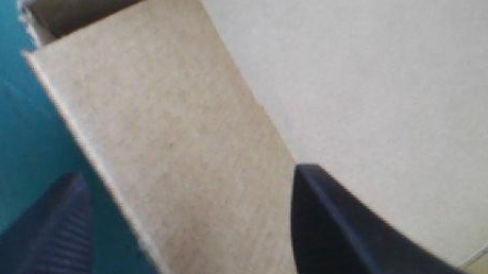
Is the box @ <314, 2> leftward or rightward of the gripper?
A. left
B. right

B

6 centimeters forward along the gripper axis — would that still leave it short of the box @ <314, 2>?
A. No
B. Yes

B

